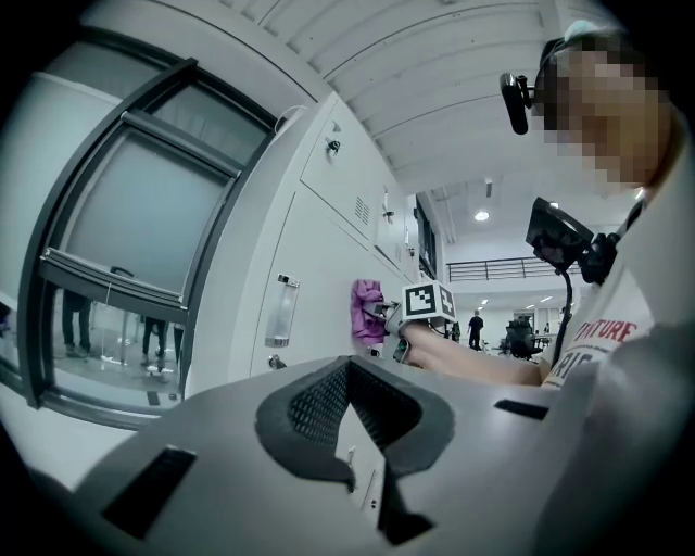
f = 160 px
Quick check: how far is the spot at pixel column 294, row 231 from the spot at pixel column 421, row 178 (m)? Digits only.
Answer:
1.82
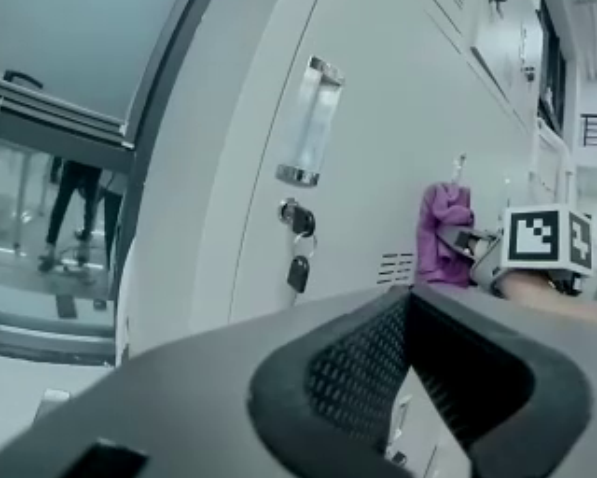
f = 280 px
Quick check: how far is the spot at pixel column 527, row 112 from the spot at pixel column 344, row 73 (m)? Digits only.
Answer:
0.73
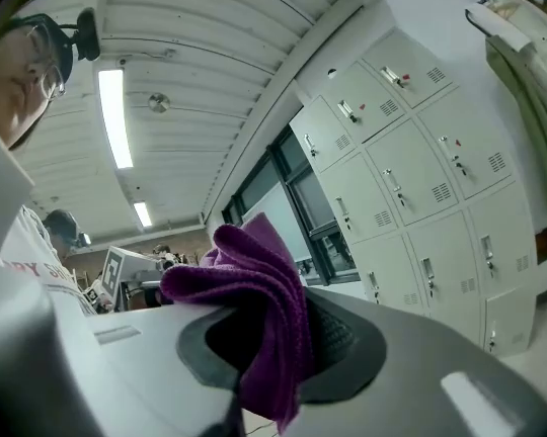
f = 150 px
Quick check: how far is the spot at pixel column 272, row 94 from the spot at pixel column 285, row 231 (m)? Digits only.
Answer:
1.99
